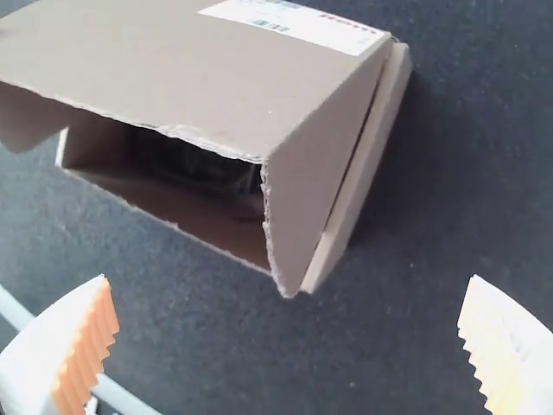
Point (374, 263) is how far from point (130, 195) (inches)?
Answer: Approximately 6.3 in
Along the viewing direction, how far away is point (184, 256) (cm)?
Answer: Approximately 35.1 cm
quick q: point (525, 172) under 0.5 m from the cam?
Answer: Yep
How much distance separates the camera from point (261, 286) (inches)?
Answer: Approximately 13.2 in
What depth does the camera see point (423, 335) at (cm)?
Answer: Approximately 30.6 cm
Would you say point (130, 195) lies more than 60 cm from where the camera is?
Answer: Nope
